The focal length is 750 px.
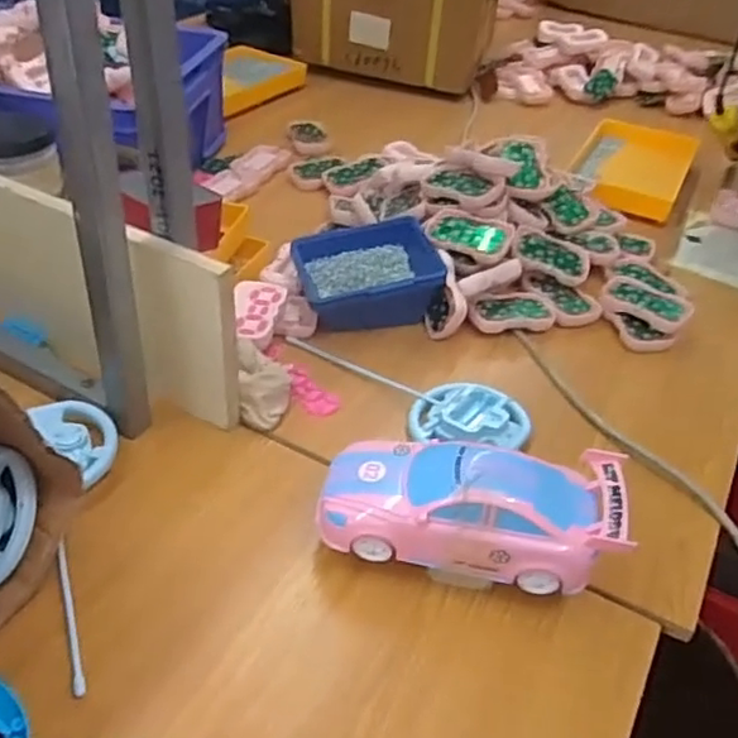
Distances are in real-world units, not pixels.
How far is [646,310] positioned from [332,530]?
433 mm

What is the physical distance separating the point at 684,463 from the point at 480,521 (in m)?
0.269

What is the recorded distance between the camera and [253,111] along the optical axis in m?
1.194

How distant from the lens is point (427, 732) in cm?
46.4

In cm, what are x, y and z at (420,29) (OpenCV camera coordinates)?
(8.1, -54.0, 120.4)

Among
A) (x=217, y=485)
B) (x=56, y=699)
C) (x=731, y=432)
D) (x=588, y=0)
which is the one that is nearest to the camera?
(x=56, y=699)

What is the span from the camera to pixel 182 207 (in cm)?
56.6

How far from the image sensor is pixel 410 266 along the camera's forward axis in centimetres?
79.8

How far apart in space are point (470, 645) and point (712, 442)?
312 millimetres

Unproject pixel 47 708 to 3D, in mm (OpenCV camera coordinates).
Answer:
(-188, 199, 439)

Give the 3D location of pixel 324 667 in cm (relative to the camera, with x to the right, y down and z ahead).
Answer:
(-2.9, 19.4, 49.0)

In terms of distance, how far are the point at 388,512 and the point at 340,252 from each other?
374 mm

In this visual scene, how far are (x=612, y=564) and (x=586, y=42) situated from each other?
3.519 ft

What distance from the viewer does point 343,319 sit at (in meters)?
0.762

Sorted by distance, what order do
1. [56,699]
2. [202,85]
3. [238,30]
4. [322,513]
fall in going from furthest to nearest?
[238,30] → [202,85] → [322,513] → [56,699]

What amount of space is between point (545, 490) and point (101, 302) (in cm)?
34.1

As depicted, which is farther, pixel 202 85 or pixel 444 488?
pixel 202 85

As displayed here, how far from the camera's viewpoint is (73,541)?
0.536 metres

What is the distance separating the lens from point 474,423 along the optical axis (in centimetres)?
63.6

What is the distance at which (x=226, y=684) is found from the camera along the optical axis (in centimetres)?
47.3

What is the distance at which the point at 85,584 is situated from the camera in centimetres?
51.0

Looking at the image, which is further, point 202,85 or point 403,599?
point 202,85
